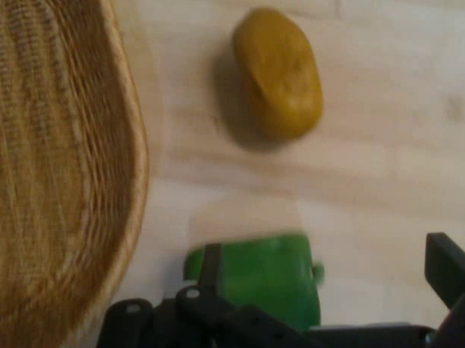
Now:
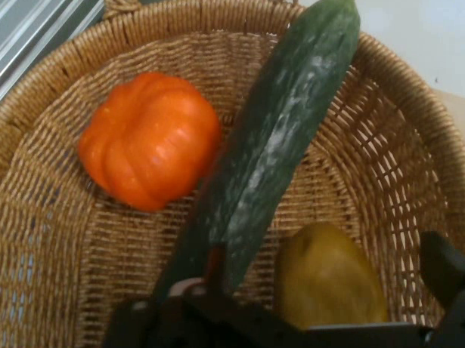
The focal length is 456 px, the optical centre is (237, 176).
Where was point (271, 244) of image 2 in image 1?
out of view
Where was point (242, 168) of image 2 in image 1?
out of view
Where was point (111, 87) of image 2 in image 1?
out of view
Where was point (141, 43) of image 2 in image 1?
out of view
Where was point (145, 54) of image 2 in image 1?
out of view
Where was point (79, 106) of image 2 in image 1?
out of view
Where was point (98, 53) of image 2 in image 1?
out of view
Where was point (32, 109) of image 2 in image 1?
out of view
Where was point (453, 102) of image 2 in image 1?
out of view
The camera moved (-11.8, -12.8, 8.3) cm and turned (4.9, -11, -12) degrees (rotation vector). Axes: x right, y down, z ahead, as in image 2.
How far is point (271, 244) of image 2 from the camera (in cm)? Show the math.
Match in image 1: out of view, so can't triangulate
Depth by eye ≈ 28.0 cm
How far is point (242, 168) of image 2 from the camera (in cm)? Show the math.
Match in image 1: out of view, so can't triangulate
Depth by eye ≈ 20.8 cm
